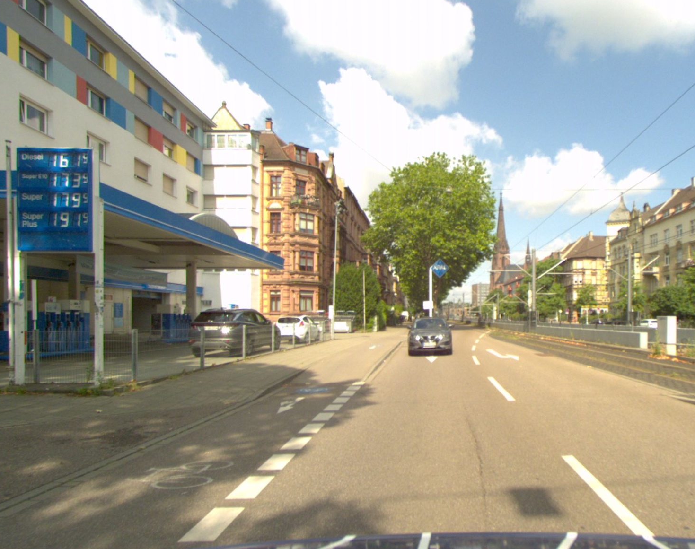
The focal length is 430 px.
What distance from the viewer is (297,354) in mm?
16962

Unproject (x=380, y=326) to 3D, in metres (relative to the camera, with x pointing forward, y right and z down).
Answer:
(40.92, 3.44, 5.01)

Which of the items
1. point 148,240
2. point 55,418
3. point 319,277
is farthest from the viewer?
point 319,277

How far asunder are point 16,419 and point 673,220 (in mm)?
71382

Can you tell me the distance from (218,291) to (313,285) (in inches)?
324

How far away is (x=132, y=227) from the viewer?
15.4 meters

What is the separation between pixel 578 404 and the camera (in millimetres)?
6854

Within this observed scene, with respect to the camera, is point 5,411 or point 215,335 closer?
point 5,411

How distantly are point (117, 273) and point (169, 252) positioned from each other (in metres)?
3.25

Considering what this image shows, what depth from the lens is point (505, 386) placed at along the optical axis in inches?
363

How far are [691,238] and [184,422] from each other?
6562cm

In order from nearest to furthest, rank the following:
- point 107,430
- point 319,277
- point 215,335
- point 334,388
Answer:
point 107,430 → point 334,388 → point 215,335 → point 319,277

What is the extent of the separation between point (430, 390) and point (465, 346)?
44.1 ft

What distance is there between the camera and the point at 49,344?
53.4 ft

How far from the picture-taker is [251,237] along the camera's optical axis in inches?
1624

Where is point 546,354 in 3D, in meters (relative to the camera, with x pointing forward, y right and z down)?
(15.99, 8.10, 3.19)

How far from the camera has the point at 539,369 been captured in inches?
462

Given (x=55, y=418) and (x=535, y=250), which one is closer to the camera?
(x=55, y=418)

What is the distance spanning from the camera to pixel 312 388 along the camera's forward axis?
10.6 metres

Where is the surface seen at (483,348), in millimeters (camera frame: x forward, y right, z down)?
(19834, 6705, 3594)

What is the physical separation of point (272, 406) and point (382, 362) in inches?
271

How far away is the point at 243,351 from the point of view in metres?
13.8

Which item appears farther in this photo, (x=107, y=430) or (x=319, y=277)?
(x=319, y=277)
